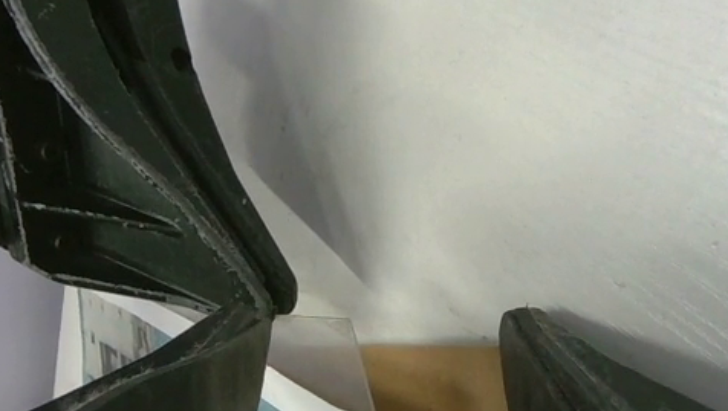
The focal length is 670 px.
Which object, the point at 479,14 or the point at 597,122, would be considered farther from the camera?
the point at 479,14

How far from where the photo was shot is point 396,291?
0.188 m

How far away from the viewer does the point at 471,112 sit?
0.165 metres

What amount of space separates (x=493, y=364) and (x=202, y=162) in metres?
0.097

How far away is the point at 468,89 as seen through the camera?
0.544 feet

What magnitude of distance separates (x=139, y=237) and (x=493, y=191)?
103mm

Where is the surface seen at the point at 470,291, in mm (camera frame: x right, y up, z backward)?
(27, -21, -163)

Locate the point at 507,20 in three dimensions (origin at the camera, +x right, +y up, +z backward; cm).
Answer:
(3.4, 4.3, -15.6)

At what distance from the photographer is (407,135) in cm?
18.6

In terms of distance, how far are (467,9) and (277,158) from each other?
0.107 meters

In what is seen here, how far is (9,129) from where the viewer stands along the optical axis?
0.605ft

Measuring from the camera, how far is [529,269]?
14.8 cm

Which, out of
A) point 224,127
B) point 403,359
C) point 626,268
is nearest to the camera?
point 626,268

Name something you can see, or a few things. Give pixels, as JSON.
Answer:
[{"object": "clear sheet", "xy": [314, 361]}]

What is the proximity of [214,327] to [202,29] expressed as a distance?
22.1 centimetres

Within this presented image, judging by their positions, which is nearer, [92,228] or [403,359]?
[403,359]

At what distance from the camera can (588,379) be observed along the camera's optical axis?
0.096 meters

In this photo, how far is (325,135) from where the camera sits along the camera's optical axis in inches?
8.78
